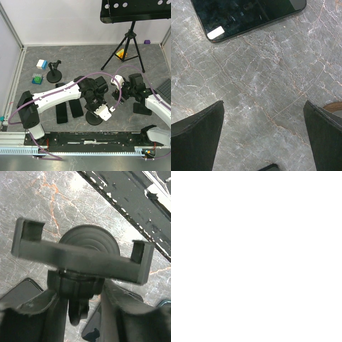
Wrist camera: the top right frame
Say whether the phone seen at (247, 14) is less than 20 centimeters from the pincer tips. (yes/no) yes
